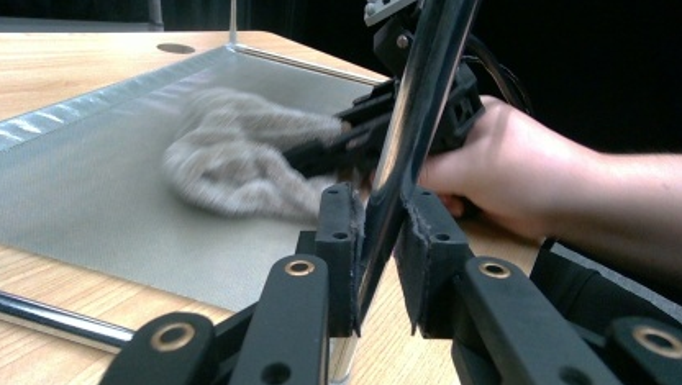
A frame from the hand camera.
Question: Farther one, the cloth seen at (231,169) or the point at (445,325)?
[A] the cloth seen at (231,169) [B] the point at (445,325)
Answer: [A]

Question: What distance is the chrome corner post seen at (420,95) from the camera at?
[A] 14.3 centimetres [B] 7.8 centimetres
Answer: [B]

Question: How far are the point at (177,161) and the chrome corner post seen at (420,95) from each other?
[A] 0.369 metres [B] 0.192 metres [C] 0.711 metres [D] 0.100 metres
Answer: [B]

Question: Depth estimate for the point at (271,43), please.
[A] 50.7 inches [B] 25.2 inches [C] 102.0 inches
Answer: [B]

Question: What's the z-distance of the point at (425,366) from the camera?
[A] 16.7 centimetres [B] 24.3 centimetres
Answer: [A]

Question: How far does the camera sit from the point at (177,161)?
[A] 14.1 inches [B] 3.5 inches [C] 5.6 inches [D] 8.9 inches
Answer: [D]

